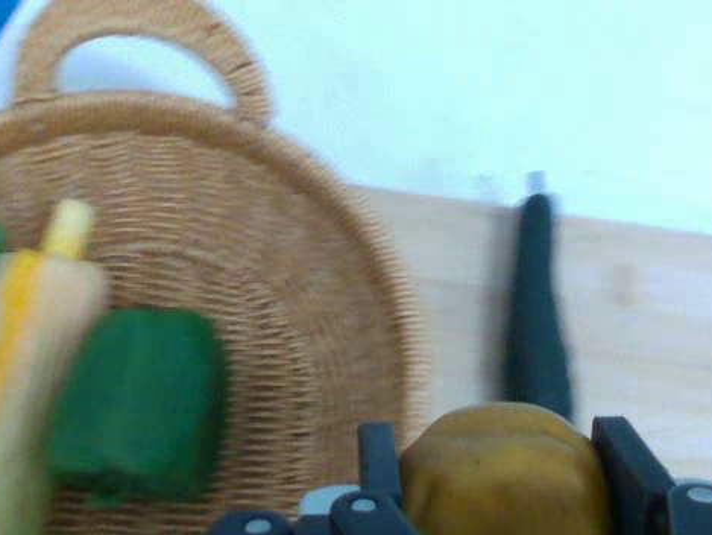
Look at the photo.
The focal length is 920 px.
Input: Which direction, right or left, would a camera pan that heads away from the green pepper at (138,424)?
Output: right
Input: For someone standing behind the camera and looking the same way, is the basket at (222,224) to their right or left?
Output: left
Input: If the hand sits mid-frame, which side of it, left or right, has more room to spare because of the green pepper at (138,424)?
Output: right
